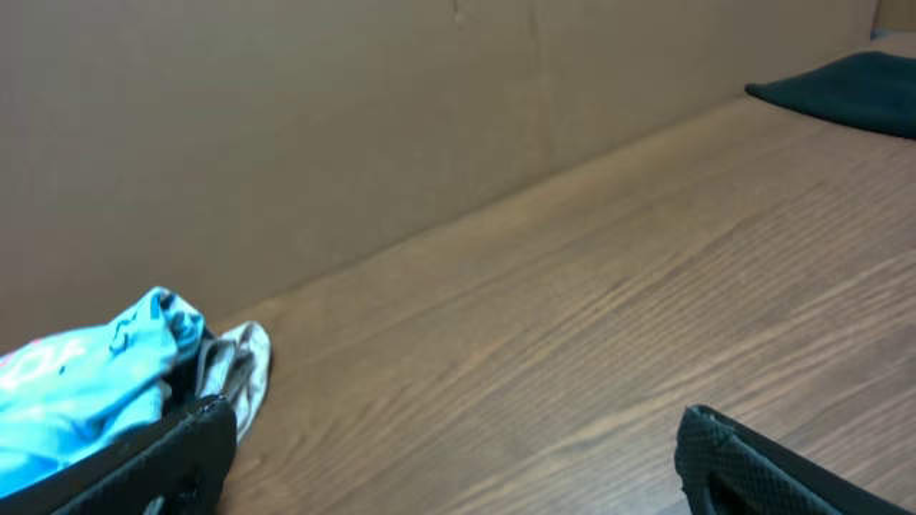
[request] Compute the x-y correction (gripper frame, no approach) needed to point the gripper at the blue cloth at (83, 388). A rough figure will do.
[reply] left by 24cm, then down by 13cm
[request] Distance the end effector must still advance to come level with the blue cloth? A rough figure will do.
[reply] roughly 16cm
